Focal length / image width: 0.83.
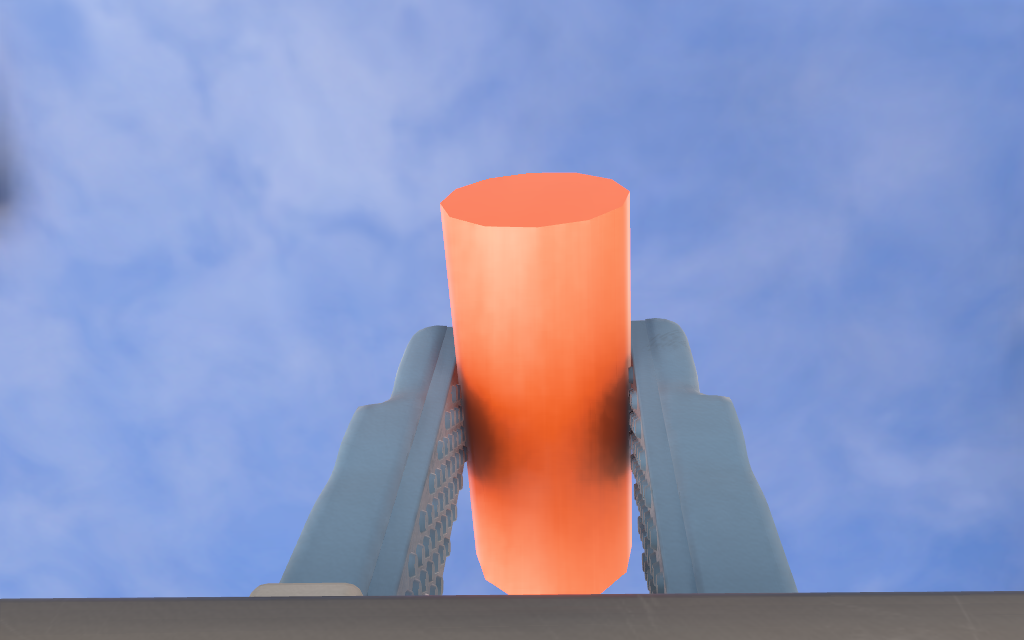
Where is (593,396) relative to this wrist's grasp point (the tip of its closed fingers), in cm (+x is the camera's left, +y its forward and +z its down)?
(-0.6, -2.9, 0.3)

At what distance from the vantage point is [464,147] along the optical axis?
0.881ft

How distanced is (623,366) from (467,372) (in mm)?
25

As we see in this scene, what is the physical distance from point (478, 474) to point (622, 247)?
47 millimetres

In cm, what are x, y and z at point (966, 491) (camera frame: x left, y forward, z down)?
(-16.6, 31.1, 6.3)

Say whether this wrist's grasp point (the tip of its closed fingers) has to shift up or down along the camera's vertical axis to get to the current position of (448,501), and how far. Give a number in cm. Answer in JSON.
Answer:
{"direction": "down", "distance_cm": 1.8}

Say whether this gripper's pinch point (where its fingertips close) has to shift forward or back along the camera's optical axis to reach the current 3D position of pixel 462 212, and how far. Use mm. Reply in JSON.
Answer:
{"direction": "back", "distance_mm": 34}

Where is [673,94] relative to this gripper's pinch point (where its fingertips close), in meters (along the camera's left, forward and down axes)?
(-0.042, 0.094, -0.078)

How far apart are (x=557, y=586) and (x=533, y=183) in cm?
7.0

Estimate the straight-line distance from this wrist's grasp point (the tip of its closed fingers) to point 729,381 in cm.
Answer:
15.2

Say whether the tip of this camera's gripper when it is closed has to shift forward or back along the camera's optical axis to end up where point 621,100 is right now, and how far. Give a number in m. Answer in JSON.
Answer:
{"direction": "forward", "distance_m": 0.096}

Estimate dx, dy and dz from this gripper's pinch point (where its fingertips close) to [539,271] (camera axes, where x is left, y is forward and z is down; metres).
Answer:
(0.003, -0.040, -0.016)

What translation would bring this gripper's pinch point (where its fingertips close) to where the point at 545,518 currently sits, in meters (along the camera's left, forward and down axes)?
(0.001, -0.021, 0.024)

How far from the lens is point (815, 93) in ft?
0.837

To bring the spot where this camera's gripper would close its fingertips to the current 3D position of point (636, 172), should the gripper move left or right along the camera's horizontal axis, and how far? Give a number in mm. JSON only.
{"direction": "right", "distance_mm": 32}

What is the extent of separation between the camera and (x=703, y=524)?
4.00 inches

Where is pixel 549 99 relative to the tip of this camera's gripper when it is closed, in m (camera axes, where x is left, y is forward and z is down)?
(-0.005, 0.097, -0.077)

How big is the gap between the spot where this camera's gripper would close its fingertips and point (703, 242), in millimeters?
131

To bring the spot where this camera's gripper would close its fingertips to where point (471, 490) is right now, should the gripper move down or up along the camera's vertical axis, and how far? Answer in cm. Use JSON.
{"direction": "down", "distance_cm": 2.2}

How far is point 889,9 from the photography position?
9.62 inches
